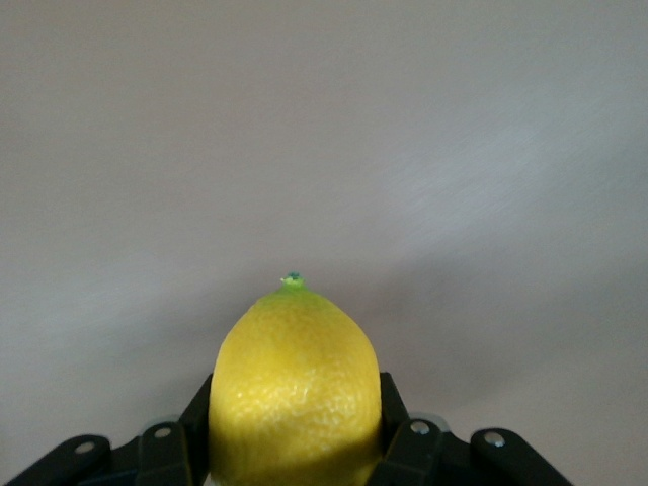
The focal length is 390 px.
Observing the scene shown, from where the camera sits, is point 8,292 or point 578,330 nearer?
point 578,330

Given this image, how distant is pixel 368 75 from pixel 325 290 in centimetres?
13.0

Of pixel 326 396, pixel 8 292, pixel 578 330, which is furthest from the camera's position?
pixel 8 292

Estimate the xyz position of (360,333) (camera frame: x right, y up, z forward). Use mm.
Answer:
(13, -34, 149)

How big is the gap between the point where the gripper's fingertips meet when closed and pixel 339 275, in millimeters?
83

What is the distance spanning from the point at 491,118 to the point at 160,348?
0.244 metres

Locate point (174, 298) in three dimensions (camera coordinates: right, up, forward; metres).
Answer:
(-0.096, -0.034, 0.247)

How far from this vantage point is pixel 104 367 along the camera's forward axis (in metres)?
0.254

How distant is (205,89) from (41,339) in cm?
19.8

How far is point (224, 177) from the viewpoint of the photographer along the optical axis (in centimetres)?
24.2

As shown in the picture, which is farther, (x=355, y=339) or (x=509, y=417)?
(x=509, y=417)

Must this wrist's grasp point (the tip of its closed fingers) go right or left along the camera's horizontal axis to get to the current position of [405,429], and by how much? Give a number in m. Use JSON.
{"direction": "right", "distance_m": 0.034}

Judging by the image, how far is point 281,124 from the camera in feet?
0.778

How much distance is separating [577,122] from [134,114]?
26.6 centimetres

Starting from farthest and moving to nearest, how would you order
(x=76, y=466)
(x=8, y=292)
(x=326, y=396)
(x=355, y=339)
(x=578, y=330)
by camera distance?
1. (x=8, y=292)
2. (x=578, y=330)
3. (x=355, y=339)
4. (x=326, y=396)
5. (x=76, y=466)

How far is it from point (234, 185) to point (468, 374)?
178 mm

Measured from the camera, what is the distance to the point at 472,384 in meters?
0.224

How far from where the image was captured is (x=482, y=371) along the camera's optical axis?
0.223 metres

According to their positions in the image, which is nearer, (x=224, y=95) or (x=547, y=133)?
(x=547, y=133)

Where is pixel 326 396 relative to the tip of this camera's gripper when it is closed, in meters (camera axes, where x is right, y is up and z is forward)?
(0.011, 0.013, -0.043)

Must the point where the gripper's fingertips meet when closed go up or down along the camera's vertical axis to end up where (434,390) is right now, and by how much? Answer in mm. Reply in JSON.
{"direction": "down", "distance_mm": 25}

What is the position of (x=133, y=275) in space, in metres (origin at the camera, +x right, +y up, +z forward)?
(-0.124, -0.020, 0.251)

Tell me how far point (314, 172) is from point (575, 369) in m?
0.185

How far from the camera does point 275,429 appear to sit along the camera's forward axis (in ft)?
0.384

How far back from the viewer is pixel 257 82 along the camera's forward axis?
239 mm

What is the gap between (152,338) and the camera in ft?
0.818

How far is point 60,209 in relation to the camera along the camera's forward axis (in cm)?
25.7
